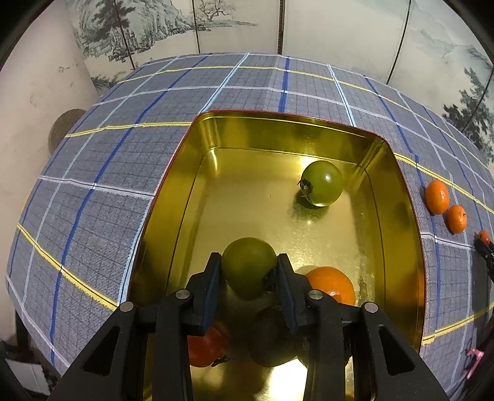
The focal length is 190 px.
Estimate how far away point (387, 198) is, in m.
0.133
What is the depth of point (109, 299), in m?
0.119
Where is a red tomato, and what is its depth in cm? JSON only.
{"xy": [205, 345], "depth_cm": 8.6}
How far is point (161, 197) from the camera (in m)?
0.110
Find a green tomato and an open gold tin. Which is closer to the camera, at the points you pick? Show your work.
Green tomato: pixel (248, 266), depth ≈ 10.2 cm
Open gold tin: pixel (278, 122), depth ≈ 15.1 cm
Compare the depths: 10.2 < 15.1
Closer: green tomato
